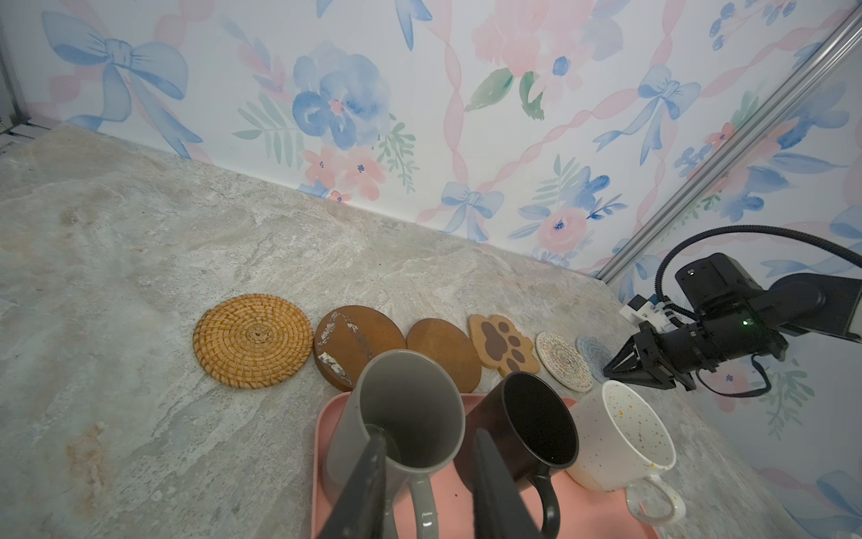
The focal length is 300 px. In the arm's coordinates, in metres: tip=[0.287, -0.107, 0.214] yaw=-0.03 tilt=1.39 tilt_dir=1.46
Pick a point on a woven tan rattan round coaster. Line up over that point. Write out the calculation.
Woven tan rattan round coaster: at (252, 333)
Going straight down, the gripper lands: below the image
Gap right in the image: about -0.102 m
Gap up in the image: about 0.168 m
Image right, in the arm's axes = (cos(yaw), sin(yaw)) = (cos(-0.03), sin(-0.03)) = (1.000, -0.030)
Image up, in the arm's axes = (-sin(yaw), cos(yaw)) = (0.030, 1.000)
Move = gap right * image right + gap up * image up = -0.102 * (1.000, -0.030) + 0.168 * (0.030, 1.000) = (-0.097, 0.171) m
Goal = tip + move = (0.287, -0.107) + (-0.097, 0.171) = (0.190, 0.064) m
Length of the move = sqrt((-0.097)^2 + 0.171^2) = 0.197 m
Lined up before moving (within 0.02 m)? 0.197 >= 0.02, so no
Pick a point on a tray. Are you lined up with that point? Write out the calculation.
Tray: at (594, 513)
Going straight down, the gripper lands: below the image
Gap right in the image: about 0.304 m
Gap up in the image: about 0.069 m
Image right, in the arm's axes = (cos(yaw), sin(yaw)) = (cos(-0.03), sin(-0.03)) = (1.000, -0.030)
Image up, in the arm's axes = (-sin(yaw), cos(yaw)) = (0.030, 1.000)
Move = gap right * image right + gap up * image up = 0.304 * (1.000, -0.030) + 0.069 * (0.030, 1.000) = (0.306, 0.060) m
Goal = tip + move = (0.287, -0.107) + (0.306, 0.060) = (0.593, -0.047) m
Length of the move = sqrt(0.306^2 + 0.060^2) = 0.312 m
Lined up (within 0.02 m)? 0.312 >= 0.02, so no
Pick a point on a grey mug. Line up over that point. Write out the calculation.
Grey mug: at (405, 405)
Going straight down, the gripper lands: below the image
Gap right in the image: about 0.047 m
Gap up in the image: about 0.100 m
Image right, in the arm's axes = (cos(yaw), sin(yaw)) = (cos(-0.03), sin(-0.03)) = (1.000, -0.030)
Image up, in the arm's axes = (-sin(yaw), cos(yaw)) = (0.030, 1.000)
Move = gap right * image right + gap up * image up = 0.047 * (1.000, -0.030) + 0.100 * (0.030, 1.000) = (0.050, 0.099) m
Goal = tip + move = (0.287, -0.107) + (0.050, 0.099) = (0.337, -0.008) m
Length of the move = sqrt(0.050^2 + 0.099^2) = 0.111 m
Lined up before moving (within 0.02 m)? 0.111 >= 0.02, so no
